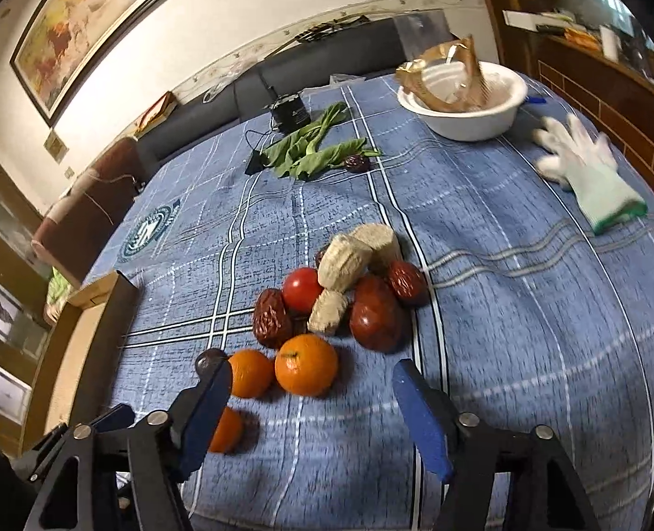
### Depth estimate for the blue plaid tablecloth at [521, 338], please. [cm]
12.3 centimetres

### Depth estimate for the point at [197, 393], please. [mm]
80 millimetres

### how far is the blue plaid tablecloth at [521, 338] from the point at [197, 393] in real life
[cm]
15.6 centimetres

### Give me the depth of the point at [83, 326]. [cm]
30.6 centimetres

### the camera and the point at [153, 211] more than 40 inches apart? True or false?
False

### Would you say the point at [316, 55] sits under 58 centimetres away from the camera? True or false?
False

